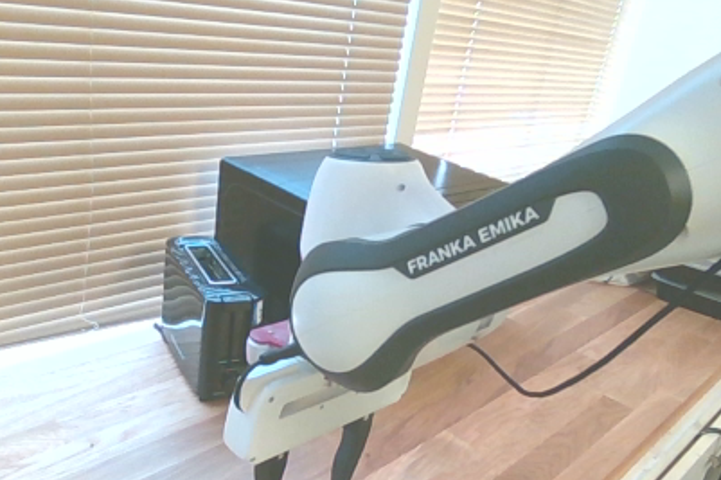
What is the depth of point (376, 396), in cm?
67.5
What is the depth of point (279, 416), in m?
0.58
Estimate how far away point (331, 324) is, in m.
0.44
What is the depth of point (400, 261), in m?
0.41
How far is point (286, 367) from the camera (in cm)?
58.5
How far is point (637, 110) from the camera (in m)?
0.37
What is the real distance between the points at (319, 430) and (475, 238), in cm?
29.9
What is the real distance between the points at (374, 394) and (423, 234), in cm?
29.2
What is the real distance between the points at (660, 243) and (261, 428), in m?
0.34
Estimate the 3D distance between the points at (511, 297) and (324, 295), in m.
0.12
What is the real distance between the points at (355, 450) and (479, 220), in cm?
37.4
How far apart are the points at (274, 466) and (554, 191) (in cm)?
36.4
